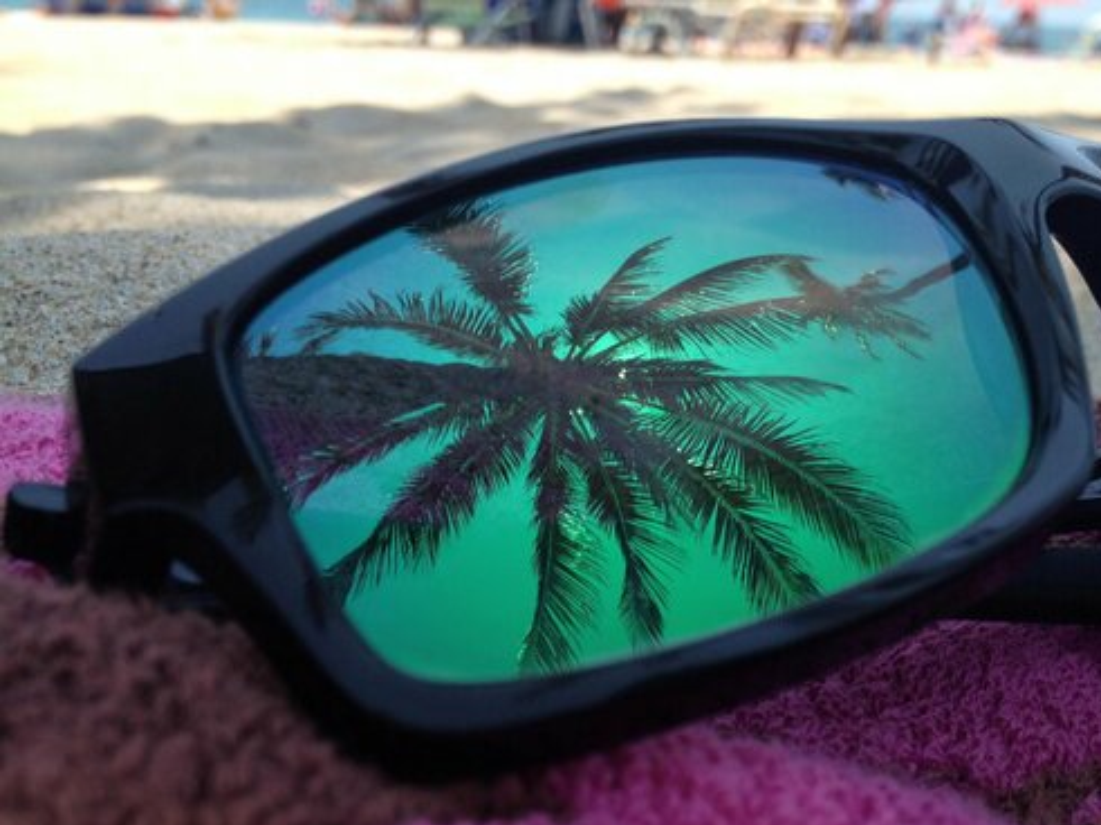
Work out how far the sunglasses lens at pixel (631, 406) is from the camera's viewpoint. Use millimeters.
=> 143 mm
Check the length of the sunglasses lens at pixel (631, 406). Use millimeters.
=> 56 mm
